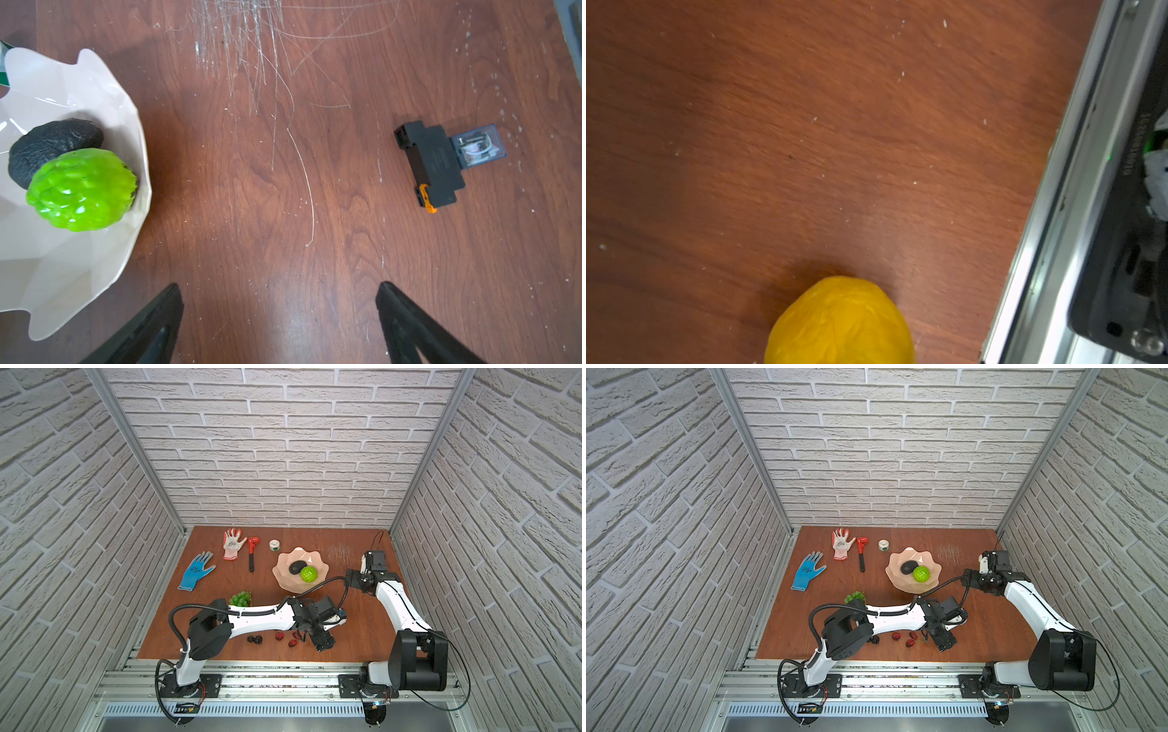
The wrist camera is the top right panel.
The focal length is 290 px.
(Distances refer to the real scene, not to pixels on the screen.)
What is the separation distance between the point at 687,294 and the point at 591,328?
0.127 ft

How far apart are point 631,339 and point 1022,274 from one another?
0.629 ft

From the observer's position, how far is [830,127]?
0.463 ft

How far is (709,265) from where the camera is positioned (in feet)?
0.40

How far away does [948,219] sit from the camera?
0.15 m

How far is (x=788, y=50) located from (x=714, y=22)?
0.108ft

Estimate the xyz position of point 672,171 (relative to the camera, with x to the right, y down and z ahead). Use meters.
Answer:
(-0.089, -0.004, 0.122)

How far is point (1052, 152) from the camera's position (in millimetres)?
171

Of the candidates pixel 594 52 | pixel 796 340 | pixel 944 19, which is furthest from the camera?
pixel 944 19

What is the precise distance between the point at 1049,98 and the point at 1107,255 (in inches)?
3.31

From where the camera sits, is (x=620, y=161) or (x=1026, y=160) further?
(x=1026, y=160)

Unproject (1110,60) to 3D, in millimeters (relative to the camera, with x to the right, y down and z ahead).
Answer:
(133, -64, 184)

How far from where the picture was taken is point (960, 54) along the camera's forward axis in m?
0.16

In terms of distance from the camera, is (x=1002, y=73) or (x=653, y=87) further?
(x=1002, y=73)

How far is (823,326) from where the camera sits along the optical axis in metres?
0.10

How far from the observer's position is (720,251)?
12.3 centimetres

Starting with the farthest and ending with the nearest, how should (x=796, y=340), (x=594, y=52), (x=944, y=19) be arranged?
1. (x=944, y=19)
2. (x=594, y=52)
3. (x=796, y=340)

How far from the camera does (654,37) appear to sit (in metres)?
0.12

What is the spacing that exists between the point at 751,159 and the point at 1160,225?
0.21 m

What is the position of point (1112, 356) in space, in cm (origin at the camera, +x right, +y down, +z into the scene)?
(13.6, 9.6, 16.9)

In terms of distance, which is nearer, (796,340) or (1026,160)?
(796,340)

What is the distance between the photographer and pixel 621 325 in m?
0.11

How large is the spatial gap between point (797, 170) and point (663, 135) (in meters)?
0.06
